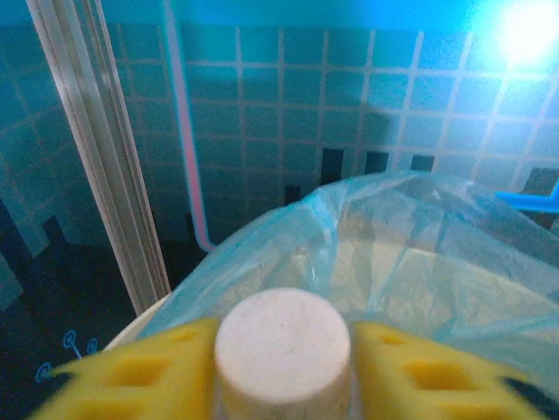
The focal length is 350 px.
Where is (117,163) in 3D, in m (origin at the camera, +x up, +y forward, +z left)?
(0.048, 0.362, 0.167)

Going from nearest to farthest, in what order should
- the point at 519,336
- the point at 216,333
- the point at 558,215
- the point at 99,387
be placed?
the point at 99,387 < the point at 216,333 < the point at 519,336 < the point at 558,215

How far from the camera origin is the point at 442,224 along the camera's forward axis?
7.86 inches

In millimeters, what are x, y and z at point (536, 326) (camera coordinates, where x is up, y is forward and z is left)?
(-59, 177, -131)

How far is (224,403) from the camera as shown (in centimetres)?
7.5

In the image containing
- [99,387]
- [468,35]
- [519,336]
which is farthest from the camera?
[468,35]

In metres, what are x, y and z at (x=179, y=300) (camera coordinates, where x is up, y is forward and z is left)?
(-0.038, 0.147, 0.042)

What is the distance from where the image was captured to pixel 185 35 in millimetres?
307

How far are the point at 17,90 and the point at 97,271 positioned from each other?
19.8 centimetres

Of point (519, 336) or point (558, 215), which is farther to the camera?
point (558, 215)

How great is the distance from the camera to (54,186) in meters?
0.314

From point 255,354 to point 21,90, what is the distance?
0.305 metres

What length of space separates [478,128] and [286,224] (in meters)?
0.232

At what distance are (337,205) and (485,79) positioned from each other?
205mm

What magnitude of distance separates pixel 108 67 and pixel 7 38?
0.079 metres

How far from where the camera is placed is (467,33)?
27.3 cm

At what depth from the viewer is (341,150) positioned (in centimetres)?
34.4

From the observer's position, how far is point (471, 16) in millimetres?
267

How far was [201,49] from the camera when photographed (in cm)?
31.1

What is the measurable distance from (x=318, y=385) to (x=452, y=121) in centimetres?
30.7

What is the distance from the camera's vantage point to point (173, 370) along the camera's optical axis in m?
0.065

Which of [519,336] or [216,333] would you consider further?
[519,336]

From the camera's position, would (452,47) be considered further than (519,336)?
Yes
